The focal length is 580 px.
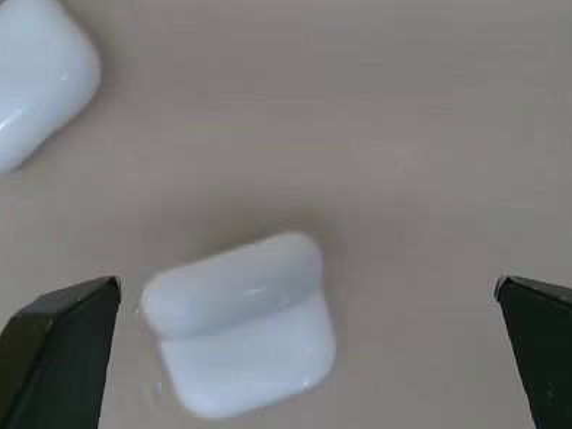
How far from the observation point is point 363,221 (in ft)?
0.559

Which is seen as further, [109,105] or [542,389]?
[109,105]

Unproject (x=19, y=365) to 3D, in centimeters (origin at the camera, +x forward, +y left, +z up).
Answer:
(6.5, 3.1, -1.8)

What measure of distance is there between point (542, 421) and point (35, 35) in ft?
0.431

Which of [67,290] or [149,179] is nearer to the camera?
[67,290]

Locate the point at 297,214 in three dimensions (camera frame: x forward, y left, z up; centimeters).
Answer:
(16.7, -0.3, 0.0)

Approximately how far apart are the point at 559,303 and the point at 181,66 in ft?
0.372

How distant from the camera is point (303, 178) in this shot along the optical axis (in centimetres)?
16.7

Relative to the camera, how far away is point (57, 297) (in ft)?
0.279

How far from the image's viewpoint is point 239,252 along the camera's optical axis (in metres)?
0.153

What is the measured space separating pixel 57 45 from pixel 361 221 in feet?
0.306

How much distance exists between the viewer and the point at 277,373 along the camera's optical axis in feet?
0.509

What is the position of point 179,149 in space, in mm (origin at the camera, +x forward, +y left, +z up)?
(159, 29, 18)

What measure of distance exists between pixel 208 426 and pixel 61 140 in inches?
3.54

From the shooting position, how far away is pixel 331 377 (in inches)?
6.62

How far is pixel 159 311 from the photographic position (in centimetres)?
14.7

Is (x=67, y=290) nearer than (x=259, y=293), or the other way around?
(x=67, y=290)

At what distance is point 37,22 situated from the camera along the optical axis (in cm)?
13.5

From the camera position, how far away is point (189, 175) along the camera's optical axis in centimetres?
16.0

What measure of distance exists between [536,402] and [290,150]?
9.8 cm
